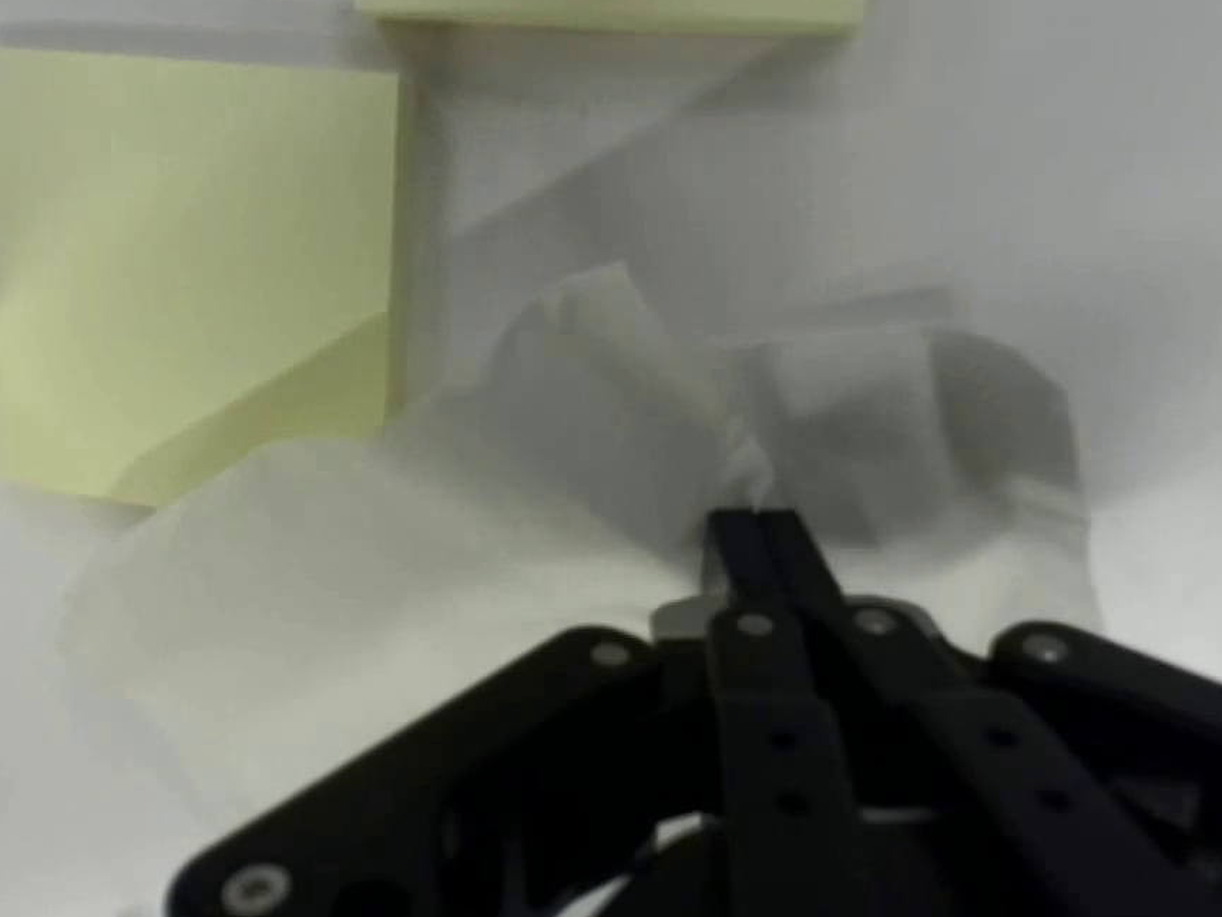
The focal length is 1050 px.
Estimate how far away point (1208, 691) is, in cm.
11.3
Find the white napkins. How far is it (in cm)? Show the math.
Pixel: (339, 607)
Opposite edges: (61, 629), (1065, 398)
Apparent size = sqrt((1065 - 61)^2 + (629 - 398)^2) = 1030 px
Real size ≈ 18.2 cm
Distance = focal length * real size / apparent size = 1050 * 18.2 / 1030 = 18.6 cm
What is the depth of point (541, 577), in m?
0.172
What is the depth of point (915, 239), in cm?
16.0
